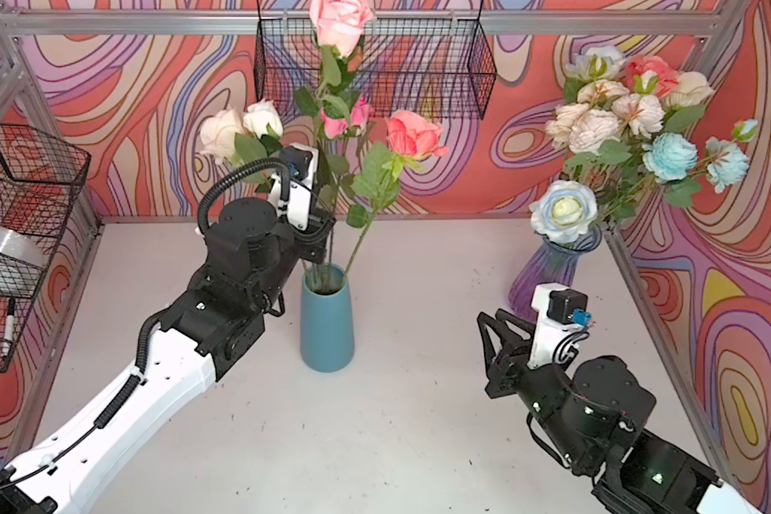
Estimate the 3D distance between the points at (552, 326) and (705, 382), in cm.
62.6
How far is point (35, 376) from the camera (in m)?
1.03
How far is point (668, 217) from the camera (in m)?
1.10
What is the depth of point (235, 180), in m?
0.47
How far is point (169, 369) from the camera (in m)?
0.49
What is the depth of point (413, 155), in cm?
70.2
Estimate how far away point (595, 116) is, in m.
0.82
